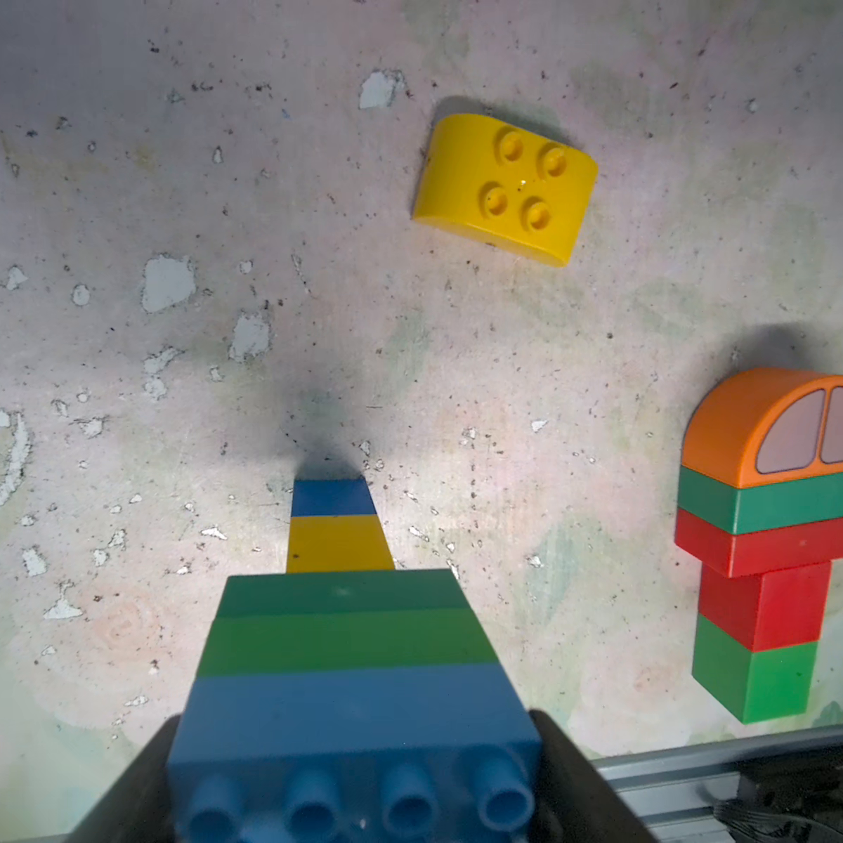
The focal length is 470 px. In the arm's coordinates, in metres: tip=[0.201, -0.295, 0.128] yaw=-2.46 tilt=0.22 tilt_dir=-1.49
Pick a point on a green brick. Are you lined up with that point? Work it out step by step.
Green brick: pixel (832, 496)
Spot straight below the gripper: (357, 719)
Gap right in the image ~ 0.204 m
Gap up in the image ~ 0.003 m
Image right, in the arm's axes = (cos(yaw), sin(yaw)) = (cos(-2.46), sin(-2.46)) = (-0.777, -0.630)
Image up, in the arm's axes = (-sin(yaw), cos(yaw)) = (0.630, -0.777)
Move = gap right * image right + gap up * image up = 0.204 * (-0.777, -0.630) + 0.003 * (0.630, -0.777) = (-0.157, -0.131) m
Goal = tip + move = (0.201, -0.295) + (-0.157, -0.131) = (0.044, -0.426) m
Distance to move = sqrt((-0.157)**2 + (-0.131)**2) = 0.204 m
Lined up (within 0.02 m)? 0.204 >= 0.02, so no
